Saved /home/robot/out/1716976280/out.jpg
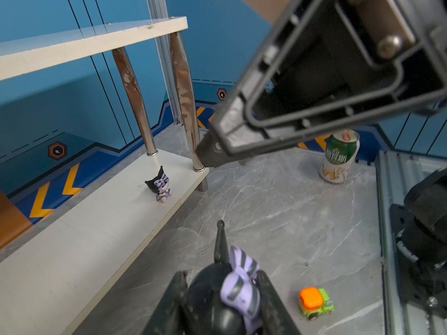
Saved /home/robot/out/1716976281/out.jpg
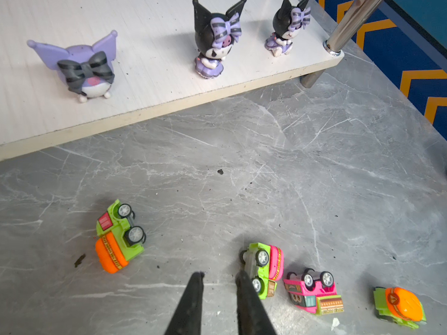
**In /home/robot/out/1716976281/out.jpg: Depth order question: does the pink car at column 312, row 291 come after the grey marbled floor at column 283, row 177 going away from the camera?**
No.

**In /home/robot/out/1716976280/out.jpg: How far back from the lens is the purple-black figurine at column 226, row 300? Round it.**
3 in, roughly.

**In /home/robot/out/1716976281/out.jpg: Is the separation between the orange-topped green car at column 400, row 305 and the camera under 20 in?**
Yes.

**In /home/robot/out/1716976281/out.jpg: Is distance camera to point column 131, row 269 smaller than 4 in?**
No.

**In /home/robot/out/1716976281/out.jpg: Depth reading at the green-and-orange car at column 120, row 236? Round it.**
Depth: 7 in.

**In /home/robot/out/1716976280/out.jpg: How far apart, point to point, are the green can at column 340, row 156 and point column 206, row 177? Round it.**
~13 in

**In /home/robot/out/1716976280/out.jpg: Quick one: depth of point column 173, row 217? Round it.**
Around 19 in.

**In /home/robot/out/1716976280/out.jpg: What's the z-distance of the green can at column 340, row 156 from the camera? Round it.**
Estimated at 18 in.

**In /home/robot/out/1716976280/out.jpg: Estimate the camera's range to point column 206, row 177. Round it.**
Depth: 23 in.

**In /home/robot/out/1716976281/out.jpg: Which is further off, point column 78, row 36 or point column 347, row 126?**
I think point column 347, row 126.

